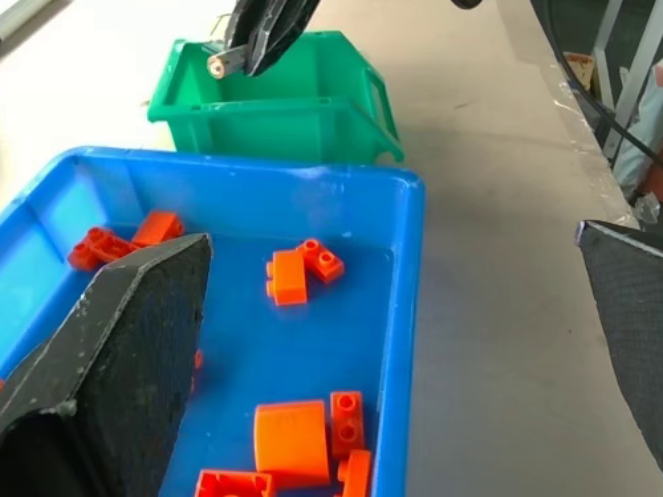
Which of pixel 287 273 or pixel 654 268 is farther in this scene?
pixel 287 273

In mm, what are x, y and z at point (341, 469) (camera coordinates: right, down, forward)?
(5, 95, 229)

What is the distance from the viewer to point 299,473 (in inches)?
8.76

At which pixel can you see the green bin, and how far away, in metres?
(275, 115), 0.328 metres

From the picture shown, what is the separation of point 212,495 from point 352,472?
0.189 feet

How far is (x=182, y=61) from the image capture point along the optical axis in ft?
1.236

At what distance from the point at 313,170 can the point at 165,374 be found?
232mm

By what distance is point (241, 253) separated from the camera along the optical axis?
332mm

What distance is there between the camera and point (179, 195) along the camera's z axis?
330 mm

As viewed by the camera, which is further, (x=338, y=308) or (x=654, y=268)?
(x=338, y=308)

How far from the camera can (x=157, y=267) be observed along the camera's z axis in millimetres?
77

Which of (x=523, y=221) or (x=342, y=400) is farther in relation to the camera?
(x=523, y=221)

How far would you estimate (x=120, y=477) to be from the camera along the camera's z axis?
65mm

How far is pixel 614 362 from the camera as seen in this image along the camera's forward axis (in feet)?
0.285

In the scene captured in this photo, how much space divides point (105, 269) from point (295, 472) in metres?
0.172

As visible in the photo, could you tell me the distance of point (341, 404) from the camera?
0.822 ft

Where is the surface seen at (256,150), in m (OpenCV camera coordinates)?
(-0.050, -0.066, 0.351)

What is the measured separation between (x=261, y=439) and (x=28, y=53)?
53.2 cm
